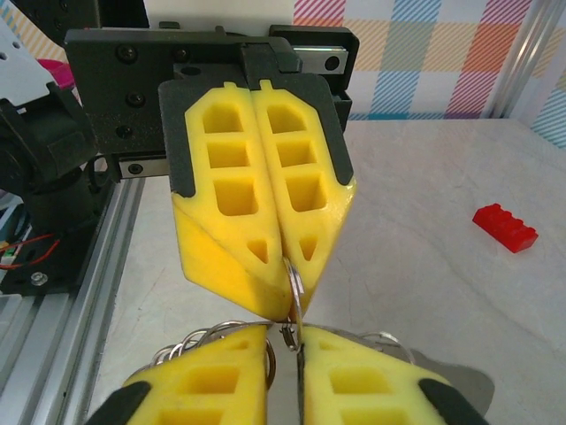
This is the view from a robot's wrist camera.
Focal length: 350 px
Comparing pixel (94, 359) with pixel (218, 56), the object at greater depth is pixel (94, 359).
